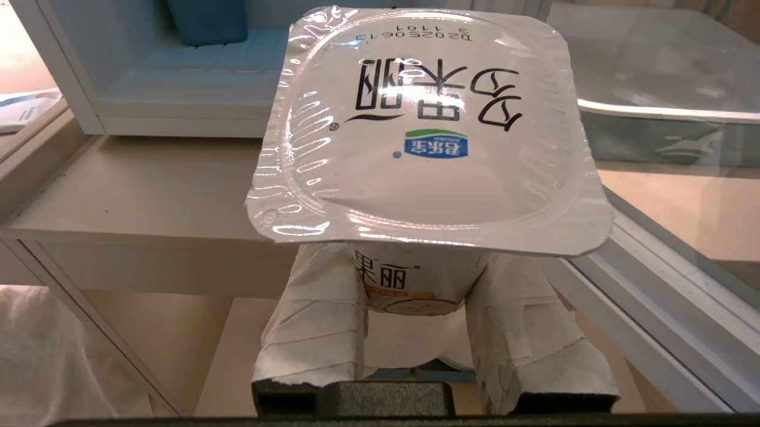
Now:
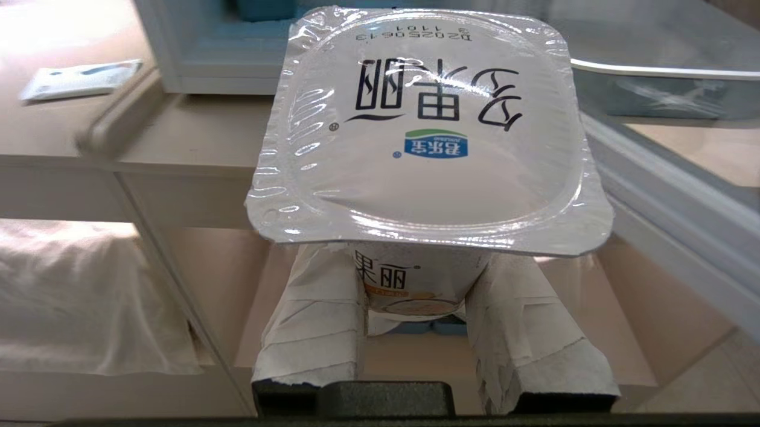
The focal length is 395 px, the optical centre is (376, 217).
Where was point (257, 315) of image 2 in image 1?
[223, 357]
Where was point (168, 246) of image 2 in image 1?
[97, 308]
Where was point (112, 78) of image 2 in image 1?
[25, 112]
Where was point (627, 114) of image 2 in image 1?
[629, 159]
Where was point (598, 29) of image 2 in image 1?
[596, 50]
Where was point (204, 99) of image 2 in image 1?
[135, 139]
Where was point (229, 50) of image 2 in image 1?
[160, 83]
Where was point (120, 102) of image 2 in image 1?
[20, 149]
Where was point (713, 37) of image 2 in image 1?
[726, 62]
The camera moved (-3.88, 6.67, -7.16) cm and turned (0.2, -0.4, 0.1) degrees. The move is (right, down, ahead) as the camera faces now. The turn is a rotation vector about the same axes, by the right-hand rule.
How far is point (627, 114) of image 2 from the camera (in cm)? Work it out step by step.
Same point in image 1: (629, 159)
Lens distortion: small
With the camera's turn undone = (629, 159) rotated by (-0.2, 0.4, -0.1) degrees = (633, 160)
Shift in y = 160 − 114 = 46 px
Pixels from centre = 160 − 217 = -57 px
Depth = (focal length × move down − pixels from centre × move ahead) / shift = (395 × 6.67 − (-57) × (-7.16)) / 46 = (2634.65 − 408.12) / 46 = 2226.53 / 46 = 48.4 cm
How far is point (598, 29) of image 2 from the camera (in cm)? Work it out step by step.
Same point in image 1: (596, 50)
Lens distortion: small
With the camera's turn undone = (596, 50) rotated by (-0.2, 0.4, -0.1) degrees = (599, 51)
Shift in y = 51 − 29 = 22 px
Pixels from centre = 51 − 217 = -166 px
Depth = (focal length × move down − pixels from centre × move ahead) / shift = (395 × 6.67 − (-166) × (-7.16)) / 22 = (2634.65 − 1188.56) / 22 = 1446.09 / 22 = 65.7 cm
